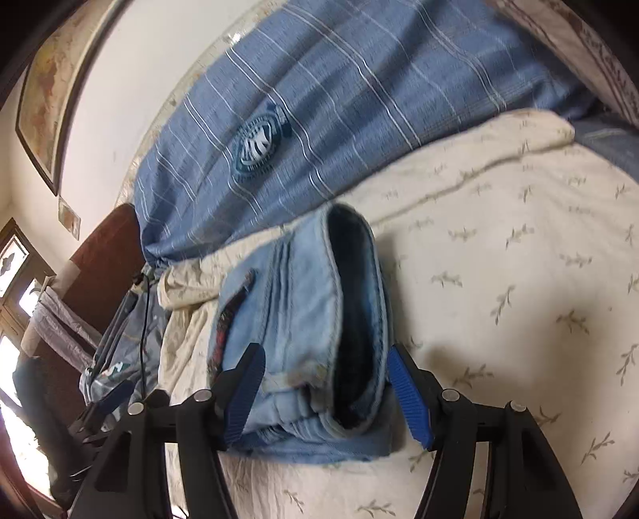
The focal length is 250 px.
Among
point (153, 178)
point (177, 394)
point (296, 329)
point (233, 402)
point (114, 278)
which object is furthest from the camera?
point (114, 278)

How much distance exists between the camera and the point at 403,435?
0.123m

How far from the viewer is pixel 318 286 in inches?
6.49

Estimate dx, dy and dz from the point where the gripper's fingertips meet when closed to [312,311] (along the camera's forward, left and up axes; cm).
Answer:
(2.9, 0.8, 1.7)

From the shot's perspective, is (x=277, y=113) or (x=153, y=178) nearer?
(x=277, y=113)

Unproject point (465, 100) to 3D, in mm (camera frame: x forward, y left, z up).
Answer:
(221, -191, 245)

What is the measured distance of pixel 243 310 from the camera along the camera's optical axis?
206 mm

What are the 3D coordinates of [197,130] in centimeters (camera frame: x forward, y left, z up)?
(41.2, 28.0, 33.2)

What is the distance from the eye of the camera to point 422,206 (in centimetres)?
23.8

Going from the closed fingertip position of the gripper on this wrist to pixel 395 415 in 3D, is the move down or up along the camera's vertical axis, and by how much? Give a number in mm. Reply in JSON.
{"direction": "down", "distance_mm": 47}

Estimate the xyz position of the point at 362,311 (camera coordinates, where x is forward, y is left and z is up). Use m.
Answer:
(0.165, -0.026, -0.021)

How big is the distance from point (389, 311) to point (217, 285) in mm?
417

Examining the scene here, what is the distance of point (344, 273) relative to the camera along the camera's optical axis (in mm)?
181

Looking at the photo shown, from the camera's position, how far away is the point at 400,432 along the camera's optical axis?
12.5 cm

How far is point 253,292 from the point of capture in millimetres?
209

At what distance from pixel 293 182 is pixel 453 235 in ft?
0.980

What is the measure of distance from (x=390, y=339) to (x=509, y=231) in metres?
0.122

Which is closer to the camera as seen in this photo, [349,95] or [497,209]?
[497,209]

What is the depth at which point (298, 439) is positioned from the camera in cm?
13.7

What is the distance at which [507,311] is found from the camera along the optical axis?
0.395 ft

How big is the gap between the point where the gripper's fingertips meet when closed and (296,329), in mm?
35

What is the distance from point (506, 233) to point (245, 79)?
0.488 meters

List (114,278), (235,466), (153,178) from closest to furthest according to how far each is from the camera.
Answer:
(235,466), (153,178), (114,278)

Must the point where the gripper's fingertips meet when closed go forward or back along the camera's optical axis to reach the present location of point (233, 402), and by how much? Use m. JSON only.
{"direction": "back", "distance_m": 0.055}

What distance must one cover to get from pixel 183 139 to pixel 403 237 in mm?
536

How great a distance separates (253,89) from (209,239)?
0.330 m
